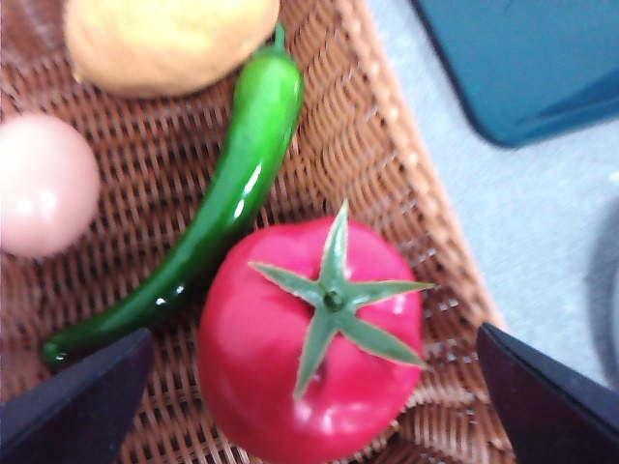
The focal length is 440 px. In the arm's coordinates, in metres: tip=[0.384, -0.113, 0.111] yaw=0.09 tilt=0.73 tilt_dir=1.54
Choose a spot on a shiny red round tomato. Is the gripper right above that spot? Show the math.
Shiny red round tomato: pixel (311, 339)
Going straight down, the gripper lands at: (319, 339)
Gap right in the image ≈ -0.002 m
Gap up in the image ≈ -0.001 m
Image right, in the arm's axes = (cos(yaw), sin(yaw)) = (cos(0.09), sin(0.09)) = (0.996, 0.090)
Image up, in the arm's axes = (-sin(yaw), cos(yaw)) = (-0.090, 0.996)
Move = gap right · image right + gap up · image up = -0.002 · (0.996, 0.090) + (-0.001) · (-0.090, 0.996) = (-0.002, -0.001) m
Goal = tip + move = (0.384, -0.113) + (-0.002, -0.001) = (0.382, -0.114) m
Length of the move = √((-0.002)² + (-0.001)²) = 0.002 m
Lined up (within 0.02 m)? 0.002 < 0.02, so yes
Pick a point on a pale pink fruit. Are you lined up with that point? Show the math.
Pale pink fruit: pixel (44, 184)
Going straight down, the gripper lands at: (319, 339)
Gap right in the image ≈ -0.099 m
Gap up in the image ≈ 0.060 m
Image right, in the arm's axes = (cos(yaw), sin(yaw)) = (cos(0.09), sin(0.09)) = (0.996, 0.090)
Image up, in the arm's axes = (-sin(yaw), cos(yaw)) = (-0.090, 0.996)
Move = gap right · image right + gap up · image up = -0.099 · (0.996, 0.090) + 0.060 · (-0.090, 0.996) = (-0.104, 0.051) m
Goal = tip + move = (0.384, -0.113) + (-0.104, 0.051) = (0.280, -0.062) m
Length of the move = √((-0.104)² + 0.051²) = 0.116 m
Lined up (within 0.02 m)? 0.116 ≥ 0.02, so no
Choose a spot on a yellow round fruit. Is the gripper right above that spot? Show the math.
Yellow round fruit: pixel (163, 40)
Going straight down, the gripper lands at: (319, 339)
Gap right in the image ≈ -0.058 m
Gap up in the image ≈ 0.115 m
Image right, in the arm's axes = (cos(yaw), sin(yaw)) = (cos(0.09), sin(0.09)) = (0.996, 0.090)
Image up, in the arm's axes = (-sin(yaw), cos(yaw)) = (-0.090, 0.996)
Move = gap right · image right + gap up · image up = -0.058 · (0.996, 0.090) + 0.115 · (-0.090, 0.996) = (-0.068, 0.109) m
Goal = tip + move = (0.384, -0.113) + (-0.068, 0.109) = (0.316, -0.004) m
Length of the move = √((-0.068)² + 0.109²) = 0.128 m
Lined up (within 0.02 m)? 0.128 ≥ 0.02, so no
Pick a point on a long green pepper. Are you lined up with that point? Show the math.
Long green pepper: pixel (209, 222)
Going straight down, the gripper lands at: (319, 339)
Gap right in the image ≈ -0.040 m
Gap up in the image ≈ 0.051 m
Image right, in the arm's axes = (cos(yaw), sin(yaw)) = (cos(0.09), sin(0.09)) = (0.996, 0.090)
Image up, in the arm's axes = (-sin(yaw), cos(yaw)) = (-0.090, 0.996)
Move = gap right · image right + gap up · image up = -0.040 · (0.996, 0.090) + 0.051 · (-0.090, 0.996) = (-0.044, 0.047) m
Goal = tip + move = (0.384, -0.113) + (-0.044, 0.047) = (0.340, -0.066) m
Length of the move = √((-0.044)² + 0.047²) = 0.064 m
Lined up (within 0.02 m)? 0.064 ≥ 0.02, so no
